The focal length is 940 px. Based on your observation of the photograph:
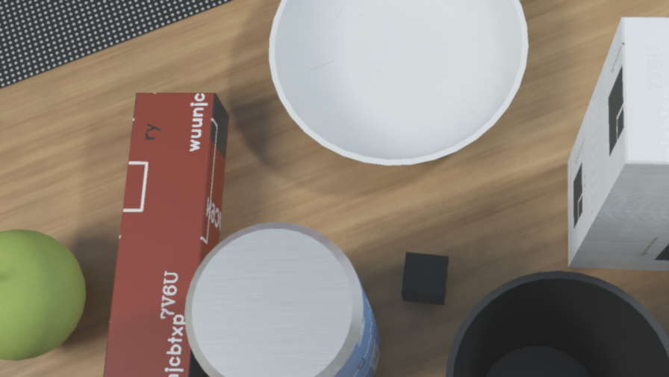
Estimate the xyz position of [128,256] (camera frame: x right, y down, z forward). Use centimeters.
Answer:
(-10.4, 3.4, 47.4)

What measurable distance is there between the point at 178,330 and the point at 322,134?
0.125m

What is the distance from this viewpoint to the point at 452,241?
493 mm

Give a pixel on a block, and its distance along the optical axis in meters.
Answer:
(425, 278), 0.467 meters

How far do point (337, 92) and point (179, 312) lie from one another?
15.0cm

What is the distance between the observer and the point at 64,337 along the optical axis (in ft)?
1.553

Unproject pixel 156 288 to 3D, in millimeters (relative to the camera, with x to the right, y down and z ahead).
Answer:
(-88, 49, 467)

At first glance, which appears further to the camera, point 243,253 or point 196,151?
point 196,151

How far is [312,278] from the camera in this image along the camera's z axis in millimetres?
382

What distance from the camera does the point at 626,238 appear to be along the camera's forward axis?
0.421 meters

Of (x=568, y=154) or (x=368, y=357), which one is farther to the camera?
(x=568, y=154)

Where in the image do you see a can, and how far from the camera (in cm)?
(280, 307), 38.0 cm

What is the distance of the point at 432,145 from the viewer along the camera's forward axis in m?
0.493

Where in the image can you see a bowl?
(397,72)

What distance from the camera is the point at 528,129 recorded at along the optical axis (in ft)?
1.663

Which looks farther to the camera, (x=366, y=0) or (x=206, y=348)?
(x=366, y=0)

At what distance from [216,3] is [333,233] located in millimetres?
1055

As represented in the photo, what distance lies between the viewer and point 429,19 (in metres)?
0.529

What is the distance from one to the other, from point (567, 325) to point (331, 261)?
0.122m

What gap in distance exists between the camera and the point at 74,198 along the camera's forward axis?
52.5cm
